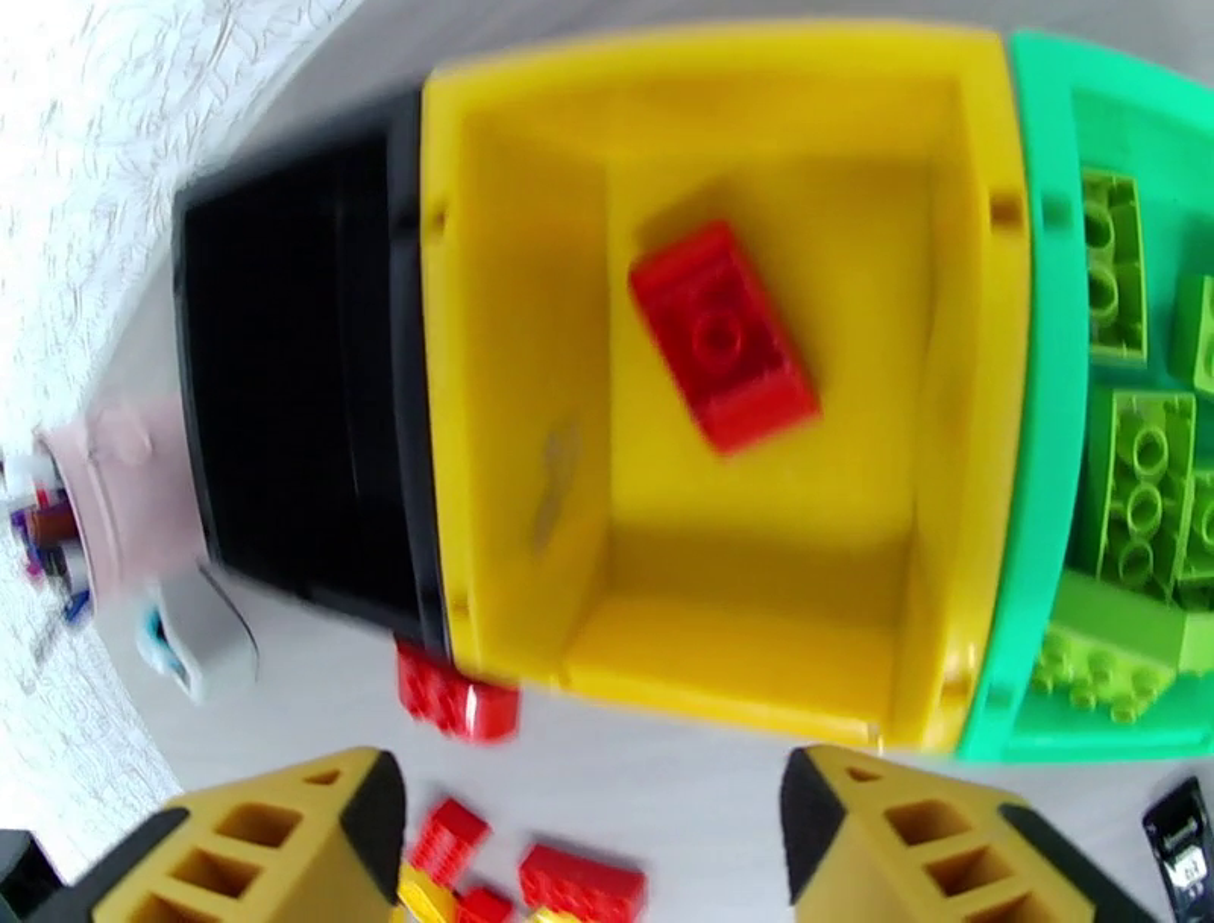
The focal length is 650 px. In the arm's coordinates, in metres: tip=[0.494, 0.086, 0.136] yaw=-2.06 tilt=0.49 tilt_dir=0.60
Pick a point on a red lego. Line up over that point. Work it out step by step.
Red lego: pixel (726, 337)
Where the gripper would land: (773, 539)
Offset right in the picture ≈ -0.012 m
Offset up in the picture ≈ 0.061 m
Picture right, in the arm's axes = (cos(yaw), sin(yaw)) = (cos(-2.06), sin(-2.06)) = (-0.470, -0.883)
Picture up, in the arm's axes = (-sin(yaw), cos(yaw)) = (0.883, -0.470)
Move = offset right × picture right + offset up × picture up = -0.012 × (-0.470, -0.883) + 0.061 × (0.883, -0.470) = (0.060, -0.018) m
Target = tip + move = (0.494, 0.086) + (0.060, -0.018) = (0.554, 0.068) m
Distance to move = √(0.060² + (-0.018)²) = 0.063 m
Lined up before moving (within 0.02 m)? 0.063 ≥ 0.02, so no
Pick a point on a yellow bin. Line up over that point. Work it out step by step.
Yellow bin: pixel (501, 380)
Where the gripper would land: (773, 539)
Offset right in the picture ≈ -0.052 m
Offset up in the picture ≈ 0.054 m
Picture right, in the arm's axes = (cos(yaw), sin(yaw)) = (cos(-2.06), sin(-2.06)) = (-0.470, -0.883)
Picture up, in the arm's axes = (-sin(yaw), cos(yaw)) = (0.883, -0.470)
Move = offset right × picture right + offset up × picture up = -0.052 × (-0.470, -0.883) + 0.054 × (0.883, -0.470) = (0.072, 0.021) m
Target = tip + move = (0.494, 0.086) + (0.072, 0.021) = (0.566, 0.107) m
Distance to move = √(0.072² + 0.021²) = 0.075 m
Lined up before moving (within 0.02 m)? 0.075 ≥ 0.02, so no
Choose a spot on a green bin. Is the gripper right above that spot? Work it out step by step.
Green bin: pixel (1050, 456)
Where the gripper would land: (773, 539)
Offset right in the picture ≈ 0.062 m
Offset up in the picture ≈ 0.050 m
Picture right, in the arm's axes = (cos(yaw), sin(yaw)) = (cos(-2.06), sin(-2.06)) = (-0.470, -0.883)
Picture up, in the arm's axes = (-sin(yaw), cos(yaw)) = (0.883, -0.470)
Move = offset right × picture right + offset up × picture up = 0.062 × (-0.470, -0.883) + 0.050 × (0.883, -0.470) = (0.015, -0.078) m
Target = tip + move = (0.494, 0.086) + (0.015, -0.078) = (0.509, 0.008) m
Distance to move = √(0.015² + (-0.078)²) = 0.079 m
Lined up (within 0.02 m)? 0.079 ≥ 0.02, so no
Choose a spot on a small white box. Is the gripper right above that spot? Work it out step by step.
Small white box: pixel (198, 638)
Where the gripper would land: (773, 539)
Offset right in the picture ≈ -0.313 m
Offset up in the picture ≈ -0.109 m
Picture right, in the arm's axes = (cos(yaw), sin(yaw)) = (cos(-2.06), sin(-2.06)) = (-0.470, -0.883)
Picture up, in the arm's axes = (-sin(yaw), cos(yaw)) = (0.883, -0.470)
Move = offset right × picture right + offset up × picture up = -0.313 × (-0.470, -0.883) + (-0.109) × (0.883, -0.470) = (0.051, 0.328) m
Target = tip + move = (0.494, 0.086) + (0.051, 0.328) = (0.545, 0.414) m
Distance to move = √(0.051² + 0.328²) = 0.332 m
Lined up (within 0.02 m)? 0.332 ≥ 0.02, so no
